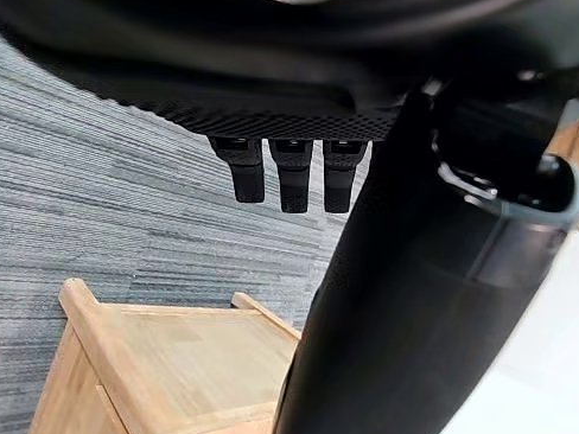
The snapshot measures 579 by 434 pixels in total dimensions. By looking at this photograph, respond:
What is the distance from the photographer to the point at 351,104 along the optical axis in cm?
6.2

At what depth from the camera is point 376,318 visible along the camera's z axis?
60mm

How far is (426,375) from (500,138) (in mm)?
42

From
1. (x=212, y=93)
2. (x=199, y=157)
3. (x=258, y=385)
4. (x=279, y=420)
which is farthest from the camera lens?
(x=199, y=157)

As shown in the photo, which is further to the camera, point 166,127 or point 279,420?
point 166,127

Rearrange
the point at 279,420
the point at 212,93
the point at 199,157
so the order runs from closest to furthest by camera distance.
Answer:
the point at 212,93
the point at 279,420
the point at 199,157

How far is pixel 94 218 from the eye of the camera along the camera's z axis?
64.2cm

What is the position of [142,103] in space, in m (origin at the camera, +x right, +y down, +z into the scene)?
(-0.028, -0.022, 0.073)

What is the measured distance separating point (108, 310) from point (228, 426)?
28.7cm

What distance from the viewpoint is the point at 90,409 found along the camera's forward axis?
455 millimetres

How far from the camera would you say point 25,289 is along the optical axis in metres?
0.611

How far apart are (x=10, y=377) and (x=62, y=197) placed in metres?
0.302

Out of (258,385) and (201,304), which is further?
(201,304)

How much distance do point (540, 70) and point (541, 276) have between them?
0.031 meters

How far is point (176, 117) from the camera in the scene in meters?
0.086

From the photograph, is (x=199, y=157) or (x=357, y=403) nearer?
(x=357, y=403)

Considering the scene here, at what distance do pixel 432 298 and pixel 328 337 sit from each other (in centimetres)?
2.3

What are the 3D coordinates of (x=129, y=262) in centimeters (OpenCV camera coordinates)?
(-28.9, 8.4, 69.7)

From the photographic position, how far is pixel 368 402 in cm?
6.8

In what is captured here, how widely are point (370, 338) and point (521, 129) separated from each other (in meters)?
0.041

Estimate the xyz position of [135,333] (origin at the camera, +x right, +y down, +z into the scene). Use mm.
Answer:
(-214, 164, 538)

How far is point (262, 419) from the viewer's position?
429 millimetres

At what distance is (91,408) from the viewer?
1.485 feet
